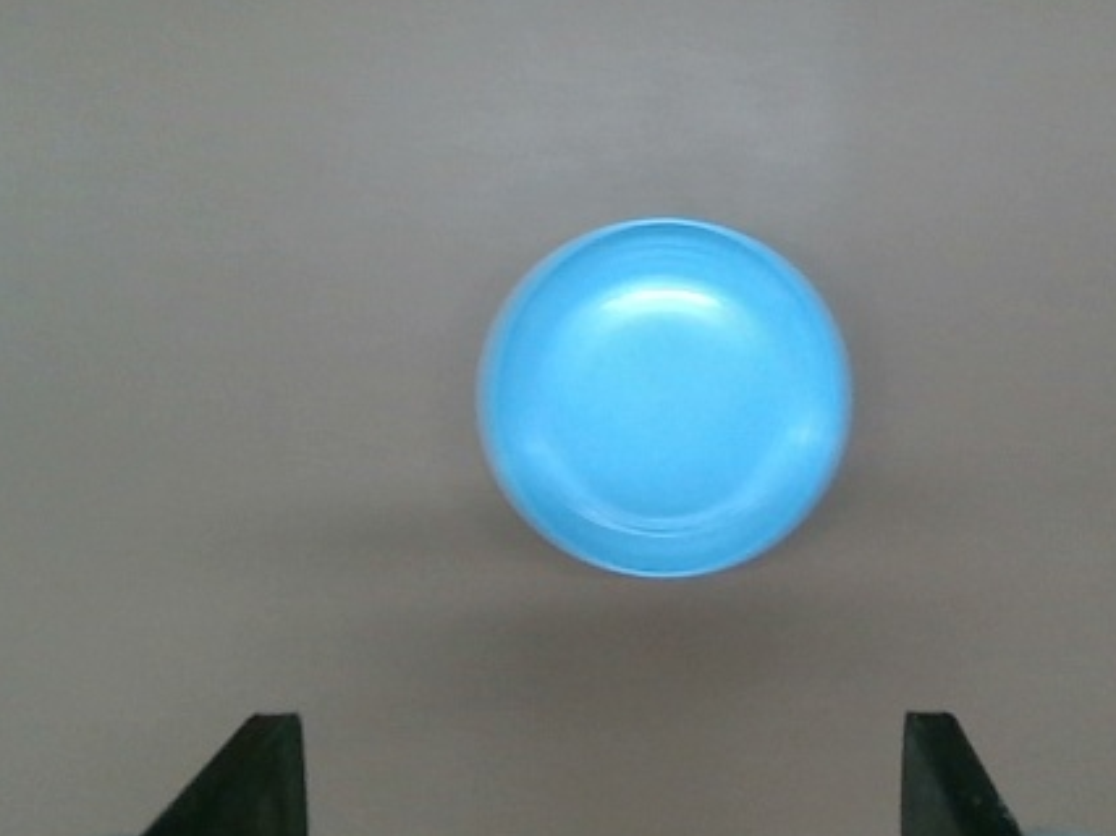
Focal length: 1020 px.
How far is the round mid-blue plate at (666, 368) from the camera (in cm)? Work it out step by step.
Real size ≈ 20.2 cm
Edges: (480, 397), (850, 397)
Size in pixels = 850 - 480 = 370 px
Depth = focal length * real size / size in pixels = 1020 * 20.2 / 370 = 55.7 cm
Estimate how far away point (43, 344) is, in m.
0.565
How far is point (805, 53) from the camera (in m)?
0.569
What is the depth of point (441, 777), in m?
0.591
